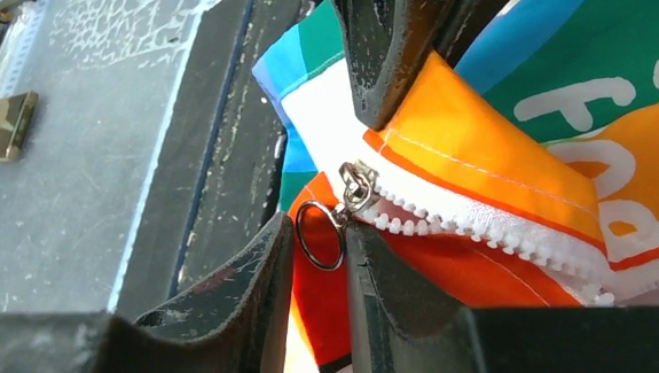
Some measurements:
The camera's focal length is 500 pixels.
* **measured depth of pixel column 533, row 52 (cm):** 16.0
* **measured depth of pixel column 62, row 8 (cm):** 58.9
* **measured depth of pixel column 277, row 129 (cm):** 30.6
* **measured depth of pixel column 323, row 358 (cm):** 15.8
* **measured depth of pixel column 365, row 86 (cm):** 12.8
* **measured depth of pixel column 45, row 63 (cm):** 56.7
